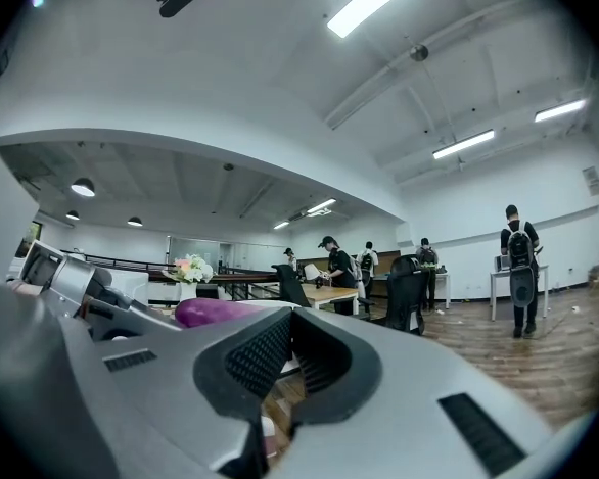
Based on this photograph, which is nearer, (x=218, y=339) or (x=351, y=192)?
(x=218, y=339)

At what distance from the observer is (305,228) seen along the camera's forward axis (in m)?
5.195

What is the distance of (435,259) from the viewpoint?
268.7 centimetres

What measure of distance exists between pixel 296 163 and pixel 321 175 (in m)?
0.382

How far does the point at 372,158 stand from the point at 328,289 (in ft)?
9.019

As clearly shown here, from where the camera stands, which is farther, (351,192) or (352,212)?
(352,212)

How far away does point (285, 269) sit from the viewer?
4.339 ft

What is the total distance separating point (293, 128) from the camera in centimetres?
178.6

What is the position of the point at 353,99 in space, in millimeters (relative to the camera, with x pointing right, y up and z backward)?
(768, 1951, -1637)

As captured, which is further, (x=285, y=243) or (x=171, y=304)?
(x=285, y=243)

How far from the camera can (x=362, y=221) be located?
4.495m

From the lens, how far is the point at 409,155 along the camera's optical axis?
2507 millimetres

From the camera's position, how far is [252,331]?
0.072 metres

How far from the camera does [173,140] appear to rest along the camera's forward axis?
3.300 feet

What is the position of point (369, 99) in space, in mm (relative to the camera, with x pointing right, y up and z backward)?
(965, 1883, -1538)

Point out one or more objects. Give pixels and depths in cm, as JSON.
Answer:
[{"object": "eggplant", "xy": [213, 310], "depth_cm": 14.9}]

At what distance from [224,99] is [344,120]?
1708 mm

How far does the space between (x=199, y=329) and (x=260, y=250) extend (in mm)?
4896
